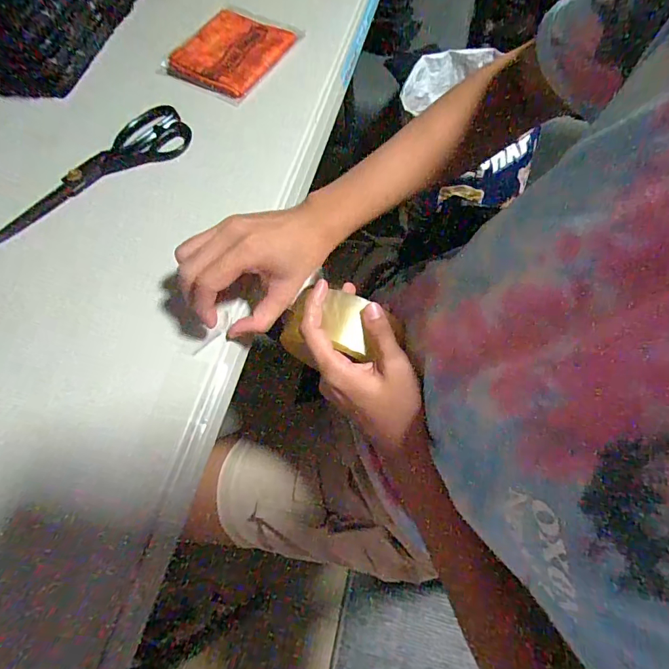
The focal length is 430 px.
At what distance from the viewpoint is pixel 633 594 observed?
172 mm

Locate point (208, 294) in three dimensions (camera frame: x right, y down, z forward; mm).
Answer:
(-99, -32, 340)

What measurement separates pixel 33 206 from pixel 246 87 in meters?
0.270

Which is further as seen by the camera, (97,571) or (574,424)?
(97,571)

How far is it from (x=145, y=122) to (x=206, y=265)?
0.871 feet

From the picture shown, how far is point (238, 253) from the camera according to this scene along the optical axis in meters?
0.331

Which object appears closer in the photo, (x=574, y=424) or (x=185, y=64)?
(x=574, y=424)

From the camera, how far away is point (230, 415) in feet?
1.739

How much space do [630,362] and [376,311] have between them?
20.7 centimetres

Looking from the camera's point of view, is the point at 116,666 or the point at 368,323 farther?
the point at 116,666

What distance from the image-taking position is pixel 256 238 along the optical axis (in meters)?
0.338

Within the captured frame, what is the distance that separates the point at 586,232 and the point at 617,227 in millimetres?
15

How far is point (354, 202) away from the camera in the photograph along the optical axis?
0.393m

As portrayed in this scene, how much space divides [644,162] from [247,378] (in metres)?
0.448

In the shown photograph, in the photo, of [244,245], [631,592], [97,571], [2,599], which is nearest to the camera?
[631,592]

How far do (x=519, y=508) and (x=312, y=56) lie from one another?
0.548 m

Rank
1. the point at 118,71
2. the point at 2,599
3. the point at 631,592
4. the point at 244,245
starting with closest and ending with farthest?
1. the point at 631,592
2. the point at 244,245
3. the point at 2,599
4. the point at 118,71

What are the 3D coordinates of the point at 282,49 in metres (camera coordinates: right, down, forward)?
(-0.064, -0.353, 0.510)

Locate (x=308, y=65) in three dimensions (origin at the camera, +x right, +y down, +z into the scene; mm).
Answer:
(-32, -338, 516)

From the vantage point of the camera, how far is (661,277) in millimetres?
169

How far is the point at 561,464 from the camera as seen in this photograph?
0.205 meters

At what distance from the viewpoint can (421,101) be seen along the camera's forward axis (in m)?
0.882

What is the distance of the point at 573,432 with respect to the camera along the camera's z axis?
0.201 m
